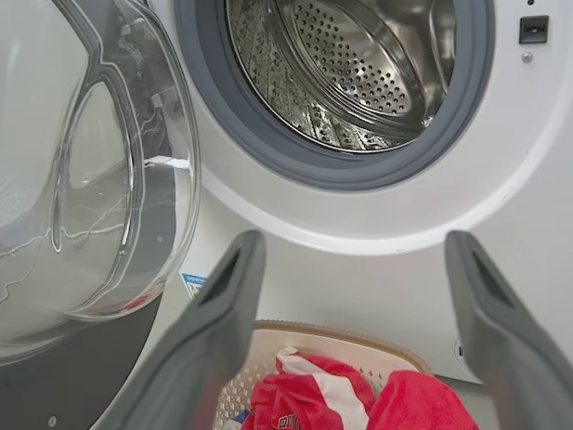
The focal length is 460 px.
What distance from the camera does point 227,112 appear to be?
567 millimetres

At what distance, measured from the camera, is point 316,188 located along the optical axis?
55.6 centimetres

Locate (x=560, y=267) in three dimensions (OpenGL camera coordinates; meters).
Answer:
(0.281, -0.054, -0.438)

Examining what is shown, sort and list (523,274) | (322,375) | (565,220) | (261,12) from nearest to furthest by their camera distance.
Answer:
(565,220)
(523,274)
(322,375)
(261,12)

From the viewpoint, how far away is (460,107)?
418mm

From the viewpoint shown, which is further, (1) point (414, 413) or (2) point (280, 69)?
(2) point (280, 69)

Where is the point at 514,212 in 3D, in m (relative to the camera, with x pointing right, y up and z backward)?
(0.224, 0.003, -0.428)

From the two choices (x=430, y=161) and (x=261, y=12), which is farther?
(x=261, y=12)

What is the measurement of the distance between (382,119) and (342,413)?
1.785 feet

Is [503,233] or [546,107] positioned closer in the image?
[546,107]

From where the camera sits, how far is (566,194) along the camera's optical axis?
39.4cm

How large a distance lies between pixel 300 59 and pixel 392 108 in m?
0.201

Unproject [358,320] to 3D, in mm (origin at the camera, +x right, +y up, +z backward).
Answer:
(99, -146, -625)

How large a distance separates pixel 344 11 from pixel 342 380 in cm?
61.2

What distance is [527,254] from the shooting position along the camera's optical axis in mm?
446

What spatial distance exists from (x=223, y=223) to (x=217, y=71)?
0.199 m

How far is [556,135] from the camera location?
37.2 centimetres

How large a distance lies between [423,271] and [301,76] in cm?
50.8

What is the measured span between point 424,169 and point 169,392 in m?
0.440

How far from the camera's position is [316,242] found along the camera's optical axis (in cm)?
58.6

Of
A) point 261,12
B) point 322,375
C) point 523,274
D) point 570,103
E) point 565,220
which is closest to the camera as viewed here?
point 570,103

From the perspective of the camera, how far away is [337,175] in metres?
0.532

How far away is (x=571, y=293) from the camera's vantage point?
447 millimetres
